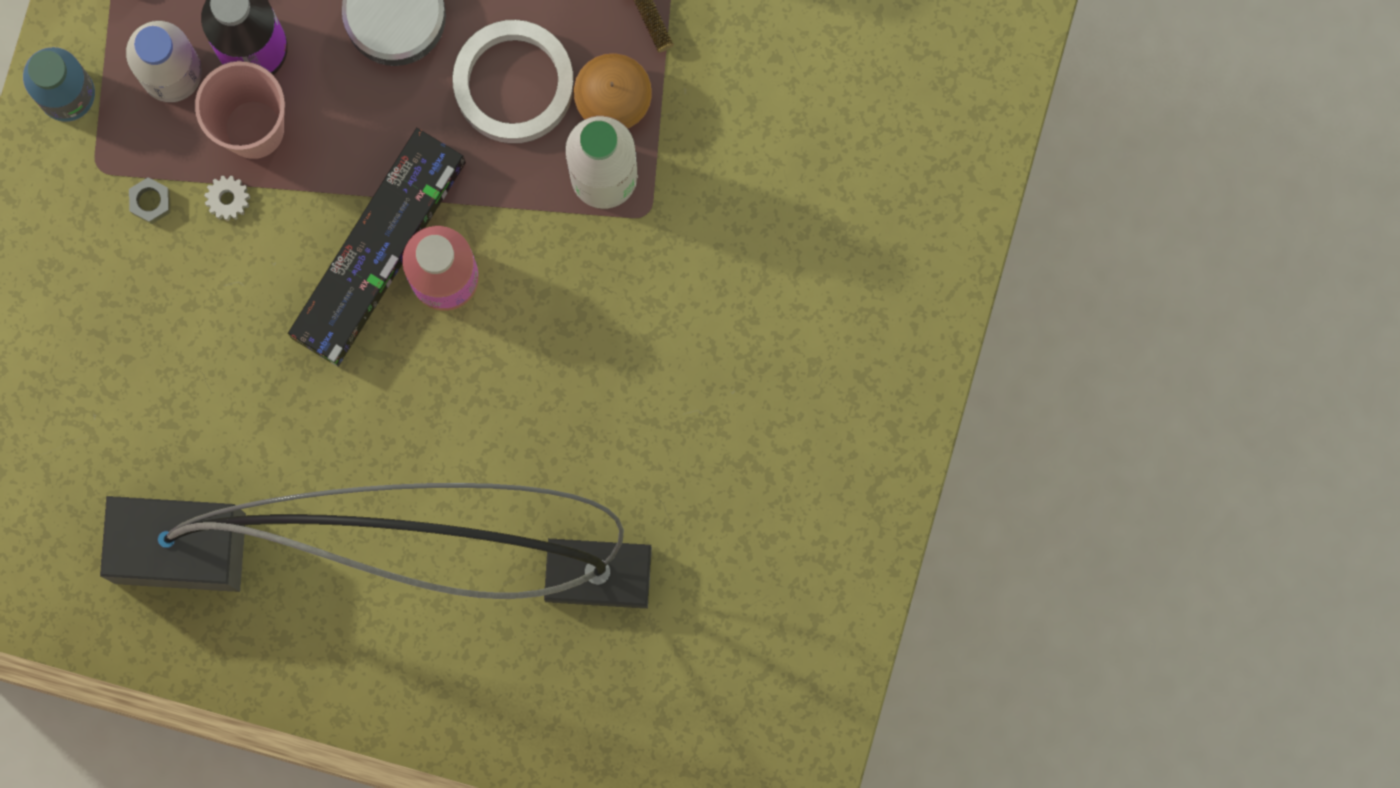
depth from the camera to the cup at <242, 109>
353 cm

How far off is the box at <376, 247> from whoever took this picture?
348 cm

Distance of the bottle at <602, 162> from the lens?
337 cm

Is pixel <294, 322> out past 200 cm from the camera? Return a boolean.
true

